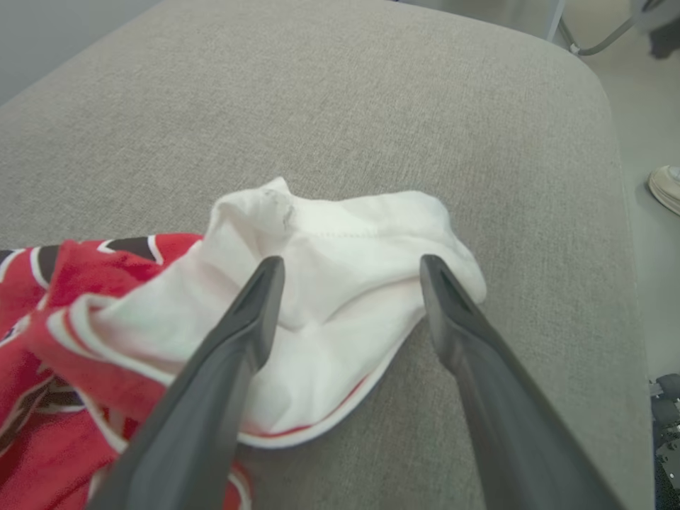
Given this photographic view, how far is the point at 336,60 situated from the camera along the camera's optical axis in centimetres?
29.4

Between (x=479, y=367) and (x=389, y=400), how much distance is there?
86 millimetres

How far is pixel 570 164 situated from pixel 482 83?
4.00 inches

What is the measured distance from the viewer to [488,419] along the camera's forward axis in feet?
0.206

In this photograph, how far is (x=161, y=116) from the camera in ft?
0.772

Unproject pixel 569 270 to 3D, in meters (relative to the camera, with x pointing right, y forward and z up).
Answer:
(0.132, 0.198, -0.009)

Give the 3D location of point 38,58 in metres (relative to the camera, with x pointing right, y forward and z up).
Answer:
(-0.397, 0.424, 0.259)

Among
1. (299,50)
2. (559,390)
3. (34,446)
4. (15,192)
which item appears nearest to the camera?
(34,446)

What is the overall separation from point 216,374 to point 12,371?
0.254 ft

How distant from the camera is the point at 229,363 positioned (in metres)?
0.071

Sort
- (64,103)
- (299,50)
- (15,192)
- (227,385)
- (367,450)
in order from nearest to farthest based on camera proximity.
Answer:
(227,385), (367,450), (15,192), (64,103), (299,50)

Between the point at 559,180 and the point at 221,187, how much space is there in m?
0.224

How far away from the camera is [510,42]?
0.332 m

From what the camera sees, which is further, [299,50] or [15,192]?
[299,50]

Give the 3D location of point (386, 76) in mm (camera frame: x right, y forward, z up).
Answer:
(39, 282, 149)

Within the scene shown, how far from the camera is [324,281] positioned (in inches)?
5.06

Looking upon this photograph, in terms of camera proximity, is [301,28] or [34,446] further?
[301,28]

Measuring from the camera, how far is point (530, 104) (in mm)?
275

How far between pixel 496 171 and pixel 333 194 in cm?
11.5

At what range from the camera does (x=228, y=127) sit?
0.758ft

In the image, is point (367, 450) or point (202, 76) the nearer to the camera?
point (367, 450)

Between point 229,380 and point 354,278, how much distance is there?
6.7cm

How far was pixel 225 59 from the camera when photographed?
0.284 meters
